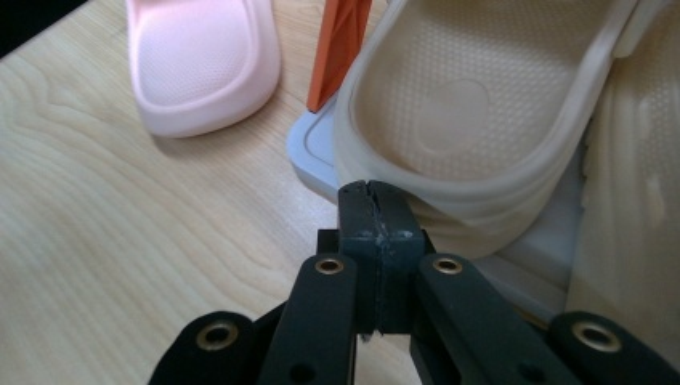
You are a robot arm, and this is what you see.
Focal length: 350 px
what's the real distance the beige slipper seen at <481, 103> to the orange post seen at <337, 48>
Approximately 0.077 m
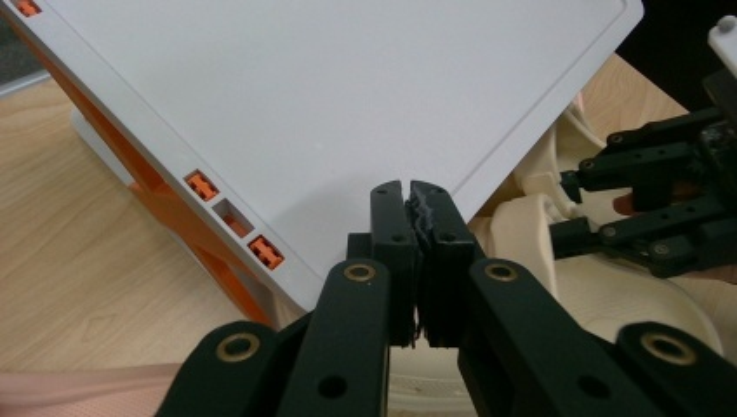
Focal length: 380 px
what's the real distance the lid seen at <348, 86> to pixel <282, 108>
Approximately 0.026 m
